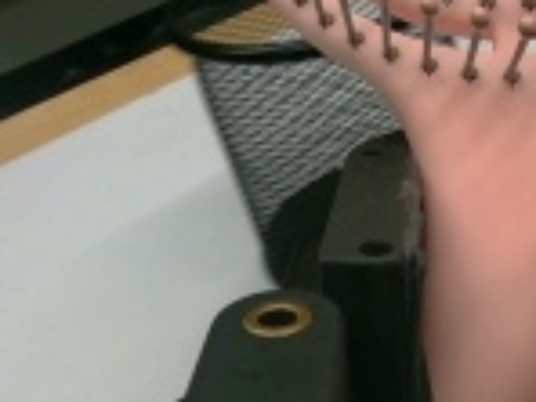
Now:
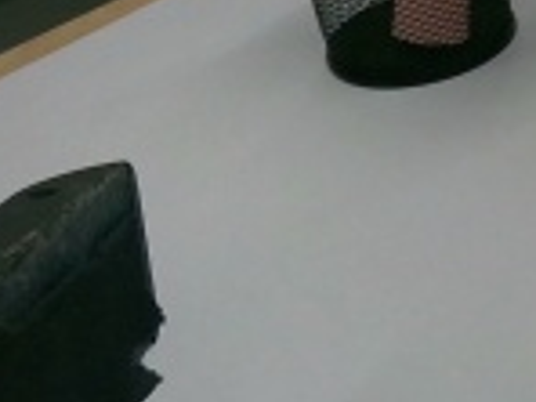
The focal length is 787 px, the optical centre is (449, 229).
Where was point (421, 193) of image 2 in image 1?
out of view
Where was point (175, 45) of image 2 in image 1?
[115, 185]
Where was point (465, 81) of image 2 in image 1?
hidden
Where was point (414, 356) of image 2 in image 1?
out of view
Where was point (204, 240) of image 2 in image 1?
out of view
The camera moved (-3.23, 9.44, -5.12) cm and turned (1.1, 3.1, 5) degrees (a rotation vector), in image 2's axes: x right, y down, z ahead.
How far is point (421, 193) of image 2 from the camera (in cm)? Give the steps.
In image 1: out of view, so can't triangulate
Depth: about 25.5 cm
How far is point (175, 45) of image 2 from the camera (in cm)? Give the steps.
In image 1: (115, 185)
Lens distortion: small
Without the rotation = (115, 185) rotated by (-1.1, -3.1, -5) degrees = (62, 231)
Parallax in y = 231 - 45 = 186 px
Pixels from centre = 231 - 229 = 2 px
Depth = (focal length * move down - pixels from centre * move ahead) / parallax = (787 * 9.44 - 2 * (-5.12)) / 186 = (7429.28 - (-10.24)) / 186 = 7439.52 / 186 = 40.0 cm
